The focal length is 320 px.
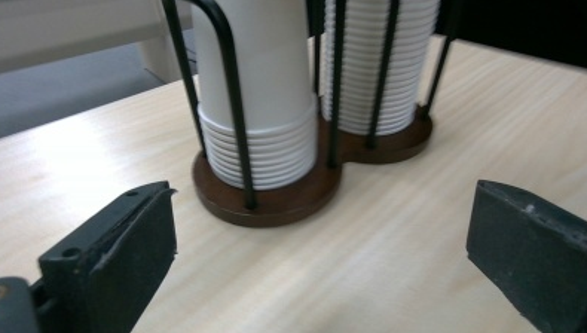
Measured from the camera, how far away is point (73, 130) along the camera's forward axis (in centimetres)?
28.9

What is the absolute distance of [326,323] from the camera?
151 mm

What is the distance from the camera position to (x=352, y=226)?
19.6 cm

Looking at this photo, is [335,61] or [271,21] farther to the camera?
[335,61]

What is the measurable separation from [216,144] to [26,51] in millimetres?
1428

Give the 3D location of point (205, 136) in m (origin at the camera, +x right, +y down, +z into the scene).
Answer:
(-0.055, -0.019, 0.202)

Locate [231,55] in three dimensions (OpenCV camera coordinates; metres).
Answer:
(-0.026, -0.046, 0.134)

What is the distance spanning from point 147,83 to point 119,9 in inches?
20.41

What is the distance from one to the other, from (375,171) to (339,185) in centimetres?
3.4

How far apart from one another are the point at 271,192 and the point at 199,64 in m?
0.085

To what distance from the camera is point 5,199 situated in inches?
8.69

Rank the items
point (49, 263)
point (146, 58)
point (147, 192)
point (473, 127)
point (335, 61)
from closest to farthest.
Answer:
point (49, 263) → point (147, 192) → point (335, 61) → point (473, 127) → point (146, 58)

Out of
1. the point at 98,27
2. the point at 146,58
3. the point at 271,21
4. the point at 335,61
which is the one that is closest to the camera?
the point at 271,21

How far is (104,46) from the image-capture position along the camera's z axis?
1345 millimetres

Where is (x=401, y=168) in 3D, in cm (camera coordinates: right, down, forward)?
(8.0, 0.2, 23.7)

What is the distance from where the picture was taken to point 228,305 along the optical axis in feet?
0.521

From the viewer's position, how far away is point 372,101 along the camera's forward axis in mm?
229

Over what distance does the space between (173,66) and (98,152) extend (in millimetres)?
1476

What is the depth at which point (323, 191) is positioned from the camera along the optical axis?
0.206 metres

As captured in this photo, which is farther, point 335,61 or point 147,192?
point 335,61

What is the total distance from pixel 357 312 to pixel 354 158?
0.380ft

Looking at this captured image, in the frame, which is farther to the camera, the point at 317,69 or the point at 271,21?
the point at 317,69

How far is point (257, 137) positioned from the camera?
180mm
